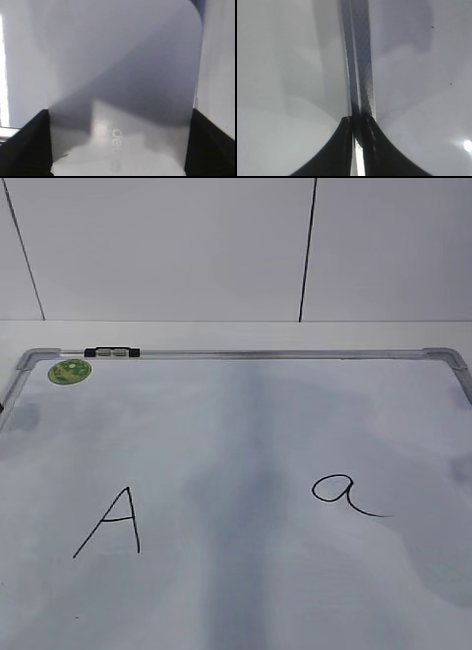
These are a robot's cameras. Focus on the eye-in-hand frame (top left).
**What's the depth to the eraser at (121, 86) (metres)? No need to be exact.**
Approximately 0.10 m.

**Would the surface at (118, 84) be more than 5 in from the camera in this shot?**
No.

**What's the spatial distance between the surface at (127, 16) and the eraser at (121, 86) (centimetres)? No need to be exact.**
Approximately 3 cm.

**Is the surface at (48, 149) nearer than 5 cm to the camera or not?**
No.

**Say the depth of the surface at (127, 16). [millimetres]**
Approximately 93 mm.

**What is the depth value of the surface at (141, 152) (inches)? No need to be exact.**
Approximately 4 in.

